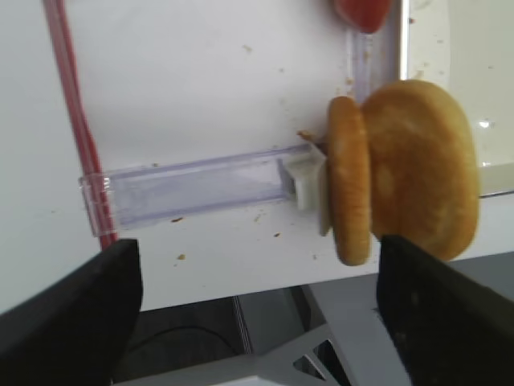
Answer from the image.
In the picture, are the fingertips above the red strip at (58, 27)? No.
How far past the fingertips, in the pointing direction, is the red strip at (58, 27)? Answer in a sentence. Along where the gripper points, the separation between its tips and the red strip at (58, 27) is 12.8 cm.
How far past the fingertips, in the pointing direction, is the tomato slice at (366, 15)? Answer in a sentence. Along where the gripper points, the separation between its tips and the tomato slice at (366, 15) is 9.7 cm.
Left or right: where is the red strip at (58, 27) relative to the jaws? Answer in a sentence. For alignment with the red strip at (58, 27), the direction of travel is left.
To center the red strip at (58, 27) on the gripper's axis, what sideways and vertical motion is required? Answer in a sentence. It's 10.8 cm to the left and 6.6 cm up in the gripper's frame.
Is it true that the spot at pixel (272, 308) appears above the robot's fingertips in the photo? No.
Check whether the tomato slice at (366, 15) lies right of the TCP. yes
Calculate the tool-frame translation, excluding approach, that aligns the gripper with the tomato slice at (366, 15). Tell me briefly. Go 5.1 cm to the right and 7.2 cm up.
